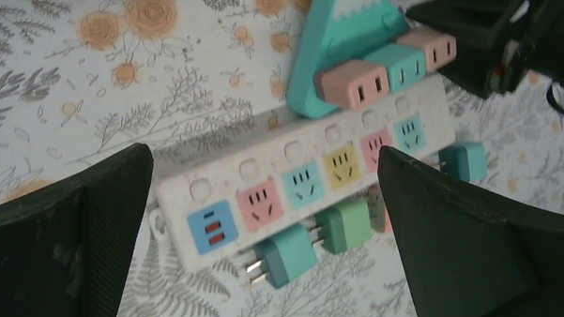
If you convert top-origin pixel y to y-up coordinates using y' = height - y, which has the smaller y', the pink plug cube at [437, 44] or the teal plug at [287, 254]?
the teal plug
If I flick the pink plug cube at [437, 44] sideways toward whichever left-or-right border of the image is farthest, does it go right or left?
left
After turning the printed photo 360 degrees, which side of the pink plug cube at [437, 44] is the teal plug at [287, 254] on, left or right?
left
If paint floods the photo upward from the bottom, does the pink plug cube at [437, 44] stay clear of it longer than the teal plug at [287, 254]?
yes
